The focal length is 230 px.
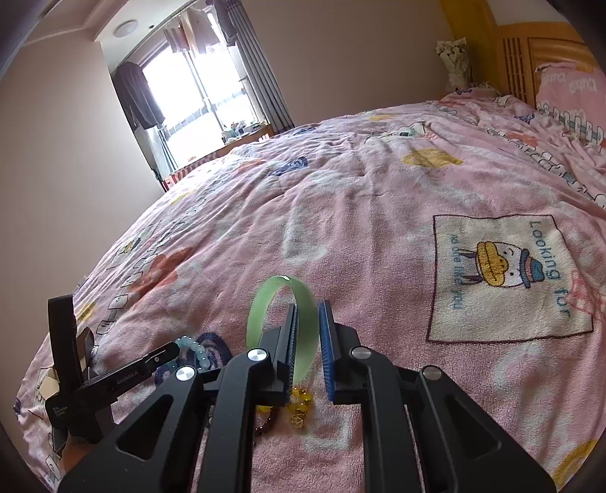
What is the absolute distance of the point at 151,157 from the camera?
2.30 metres

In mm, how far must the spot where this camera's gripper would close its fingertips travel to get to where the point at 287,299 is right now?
108

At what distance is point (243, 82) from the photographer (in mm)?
1894

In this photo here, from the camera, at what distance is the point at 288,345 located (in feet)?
0.28

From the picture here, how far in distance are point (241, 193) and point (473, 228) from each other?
494 mm

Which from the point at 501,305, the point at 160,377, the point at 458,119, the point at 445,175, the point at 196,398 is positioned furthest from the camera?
the point at 458,119

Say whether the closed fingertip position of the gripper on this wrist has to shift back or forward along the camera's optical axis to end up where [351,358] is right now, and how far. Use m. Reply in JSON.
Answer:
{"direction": "back", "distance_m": 0.057}

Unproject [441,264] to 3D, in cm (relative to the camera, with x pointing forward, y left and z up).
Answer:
(20.0, -13.3, -1.4)

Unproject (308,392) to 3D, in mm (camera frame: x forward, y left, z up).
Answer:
(158, -2, -111)

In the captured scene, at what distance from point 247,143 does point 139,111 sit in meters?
1.32

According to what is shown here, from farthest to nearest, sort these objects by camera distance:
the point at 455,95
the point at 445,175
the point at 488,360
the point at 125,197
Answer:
1. the point at 125,197
2. the point at 455,95
3. the point at 445,175
4. the point at 488,360

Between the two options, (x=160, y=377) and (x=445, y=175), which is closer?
(x=160, y=377)

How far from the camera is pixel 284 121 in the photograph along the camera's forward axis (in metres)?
2.11

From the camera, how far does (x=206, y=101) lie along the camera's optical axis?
7.011ft

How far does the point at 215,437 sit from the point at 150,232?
29.41 inches

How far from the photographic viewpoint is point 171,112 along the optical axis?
2.22m

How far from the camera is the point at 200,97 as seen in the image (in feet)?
6.93

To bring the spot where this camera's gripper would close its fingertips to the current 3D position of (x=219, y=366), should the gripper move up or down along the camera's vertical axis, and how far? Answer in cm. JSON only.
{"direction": "down", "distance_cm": 7.8}

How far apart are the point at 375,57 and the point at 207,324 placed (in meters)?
1.83

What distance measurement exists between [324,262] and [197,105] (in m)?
2.91

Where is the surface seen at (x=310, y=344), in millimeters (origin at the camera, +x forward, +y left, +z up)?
(116, -3, -50)

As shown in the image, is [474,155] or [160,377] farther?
[474,155]

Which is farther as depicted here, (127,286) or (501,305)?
(127,286)

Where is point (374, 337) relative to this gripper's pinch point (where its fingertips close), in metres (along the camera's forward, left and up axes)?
(0.038, -0.052, -0.032)

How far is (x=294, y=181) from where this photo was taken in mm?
525

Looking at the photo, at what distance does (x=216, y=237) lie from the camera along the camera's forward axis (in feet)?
1.39

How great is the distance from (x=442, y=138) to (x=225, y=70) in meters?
2.58
